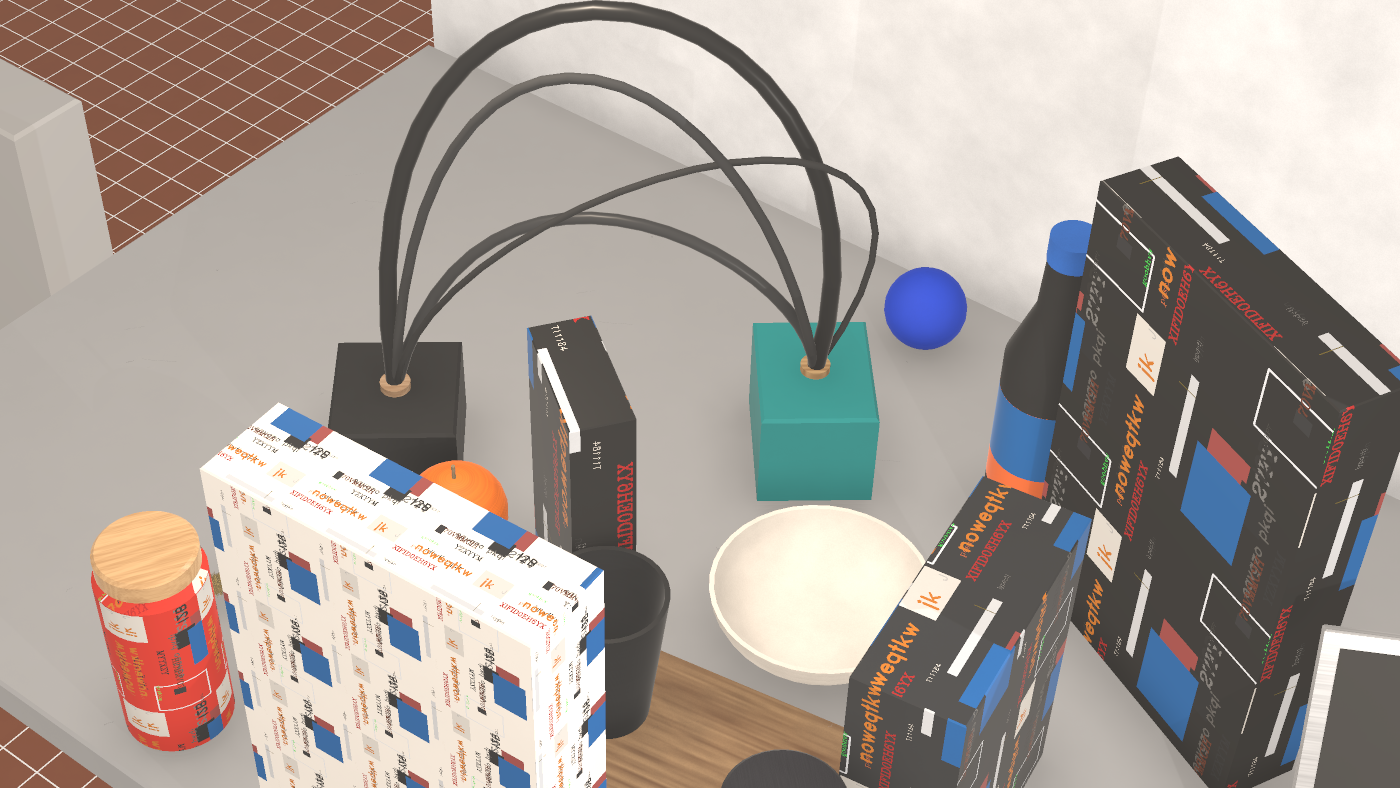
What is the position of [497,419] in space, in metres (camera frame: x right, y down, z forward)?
(-0.135, 0.017, 1.453)

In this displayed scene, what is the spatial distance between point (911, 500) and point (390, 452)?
0.33m

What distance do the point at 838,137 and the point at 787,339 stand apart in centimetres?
22.6

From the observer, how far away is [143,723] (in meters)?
1.23

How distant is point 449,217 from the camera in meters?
1.61

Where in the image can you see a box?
[580, 439]

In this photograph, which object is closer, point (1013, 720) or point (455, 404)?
point (1013, 720)

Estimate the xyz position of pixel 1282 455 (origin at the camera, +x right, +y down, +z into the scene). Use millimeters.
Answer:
(288, 30, 1081)

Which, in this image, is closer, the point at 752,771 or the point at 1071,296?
the point at 752,771

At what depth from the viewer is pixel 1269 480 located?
1098 millimetres

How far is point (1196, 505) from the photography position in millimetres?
1166

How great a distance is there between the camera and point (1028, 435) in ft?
4.30

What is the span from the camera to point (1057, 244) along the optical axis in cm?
123.4

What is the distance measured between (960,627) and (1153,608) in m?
0.22

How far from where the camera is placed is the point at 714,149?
3.961 ft

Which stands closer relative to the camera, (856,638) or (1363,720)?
(1363,720)

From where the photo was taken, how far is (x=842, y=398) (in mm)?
1369

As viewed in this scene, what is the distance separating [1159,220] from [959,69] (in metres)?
0.36
